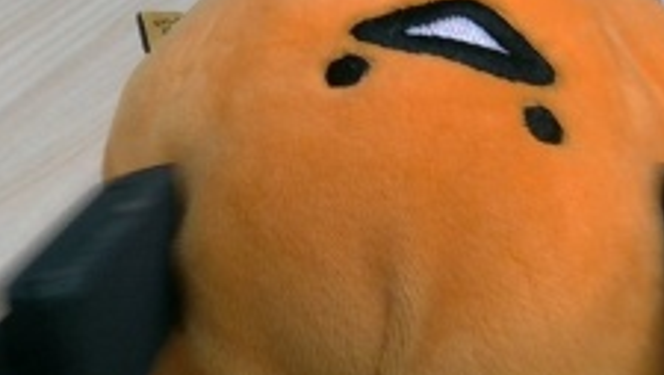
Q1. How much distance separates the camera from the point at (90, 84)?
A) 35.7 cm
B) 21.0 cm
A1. B

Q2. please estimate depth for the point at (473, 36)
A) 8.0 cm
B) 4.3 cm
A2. A

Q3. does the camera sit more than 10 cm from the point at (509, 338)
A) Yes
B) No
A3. B

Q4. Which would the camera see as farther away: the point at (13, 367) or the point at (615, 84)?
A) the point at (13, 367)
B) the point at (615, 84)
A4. B

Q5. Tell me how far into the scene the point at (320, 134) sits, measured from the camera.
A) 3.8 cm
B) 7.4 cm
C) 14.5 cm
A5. B

